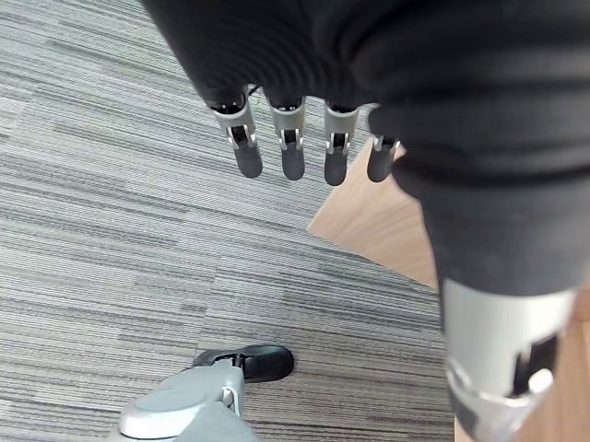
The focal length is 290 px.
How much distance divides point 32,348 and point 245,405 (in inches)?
14.38

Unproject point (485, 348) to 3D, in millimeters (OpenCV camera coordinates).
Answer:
(48, 29, 76)

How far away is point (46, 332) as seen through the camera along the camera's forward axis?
48.6 cm

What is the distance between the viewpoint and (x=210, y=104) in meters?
0.109

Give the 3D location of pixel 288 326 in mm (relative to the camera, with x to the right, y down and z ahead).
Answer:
(-27, 175, 568)

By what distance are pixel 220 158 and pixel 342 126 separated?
1.797 feet

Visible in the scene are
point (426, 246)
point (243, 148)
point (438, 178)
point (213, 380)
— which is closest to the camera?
point (438, 178)

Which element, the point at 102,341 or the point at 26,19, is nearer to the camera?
the point at 102,341

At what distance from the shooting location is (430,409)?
0.576 meters

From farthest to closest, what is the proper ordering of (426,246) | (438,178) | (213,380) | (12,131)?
(12,131)
(426,246)
(213,380)
(438,178)

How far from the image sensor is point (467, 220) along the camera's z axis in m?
0.061

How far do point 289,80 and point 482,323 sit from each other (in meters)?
0.082

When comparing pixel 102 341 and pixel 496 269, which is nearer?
pixel 496 269

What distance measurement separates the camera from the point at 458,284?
2.85 inches

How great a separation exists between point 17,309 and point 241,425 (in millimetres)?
505

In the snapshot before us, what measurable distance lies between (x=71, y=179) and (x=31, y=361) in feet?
1.083

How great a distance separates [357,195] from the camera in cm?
37.6

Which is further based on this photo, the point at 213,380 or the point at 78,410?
the point at 78,410

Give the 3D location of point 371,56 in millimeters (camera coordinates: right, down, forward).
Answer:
(13, -35, 56)

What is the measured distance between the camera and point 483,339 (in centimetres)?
7.5

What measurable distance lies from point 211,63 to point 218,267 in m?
0.525

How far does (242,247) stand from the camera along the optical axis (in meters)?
0.594

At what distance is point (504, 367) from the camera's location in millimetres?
76
